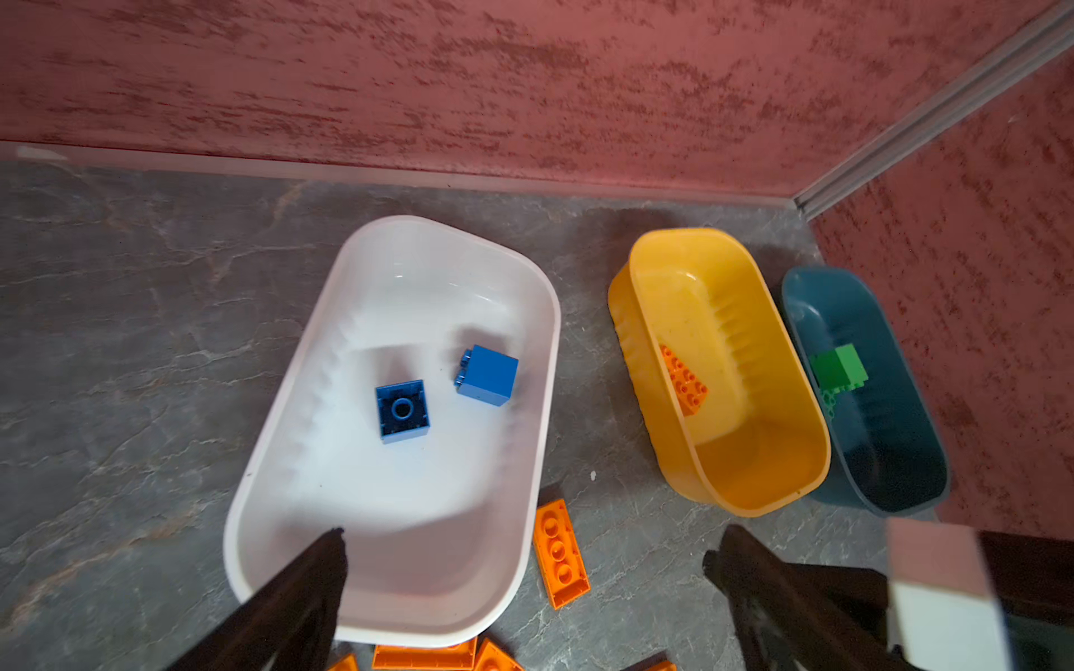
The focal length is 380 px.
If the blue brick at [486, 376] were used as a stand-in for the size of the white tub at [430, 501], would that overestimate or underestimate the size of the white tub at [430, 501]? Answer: Underestimate.
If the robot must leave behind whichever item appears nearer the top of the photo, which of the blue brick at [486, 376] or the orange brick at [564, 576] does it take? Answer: The orange brick.
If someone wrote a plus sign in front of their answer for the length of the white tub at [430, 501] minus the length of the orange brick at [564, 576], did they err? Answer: No.
